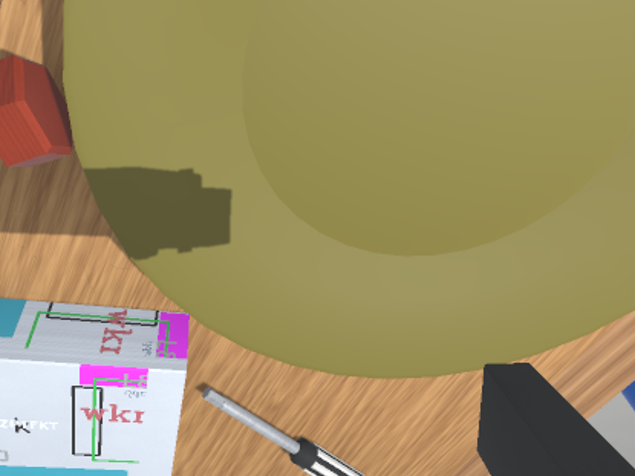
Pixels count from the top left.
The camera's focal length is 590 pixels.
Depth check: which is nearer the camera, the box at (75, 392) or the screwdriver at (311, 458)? the box
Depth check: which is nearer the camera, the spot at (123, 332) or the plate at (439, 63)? the plate at (439, 63)
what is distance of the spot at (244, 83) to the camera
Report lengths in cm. 19.7 cm
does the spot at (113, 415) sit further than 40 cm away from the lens no
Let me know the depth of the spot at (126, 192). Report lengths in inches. 7.8 in
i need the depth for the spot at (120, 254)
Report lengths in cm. 23.6 cm
